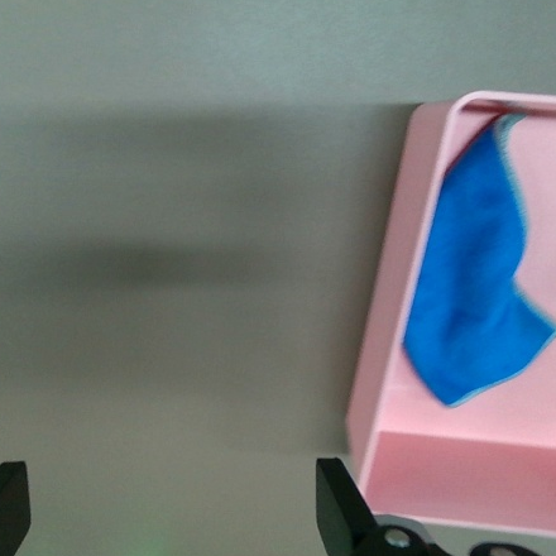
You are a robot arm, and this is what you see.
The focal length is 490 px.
- What is the remaining forward travel for the fingers to reach the pink bin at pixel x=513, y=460? Use cm.
- 27.1 cm.
- What is the remaining forward travel for the fingers to reach the blue cloth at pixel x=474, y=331? Use cm.
- 23.8 cm.
- Does the pink bin appear on the left or right relative to the tool tip?
- Right.
- Gripper needs to go left or right to reach the blue cloth?
- Right.
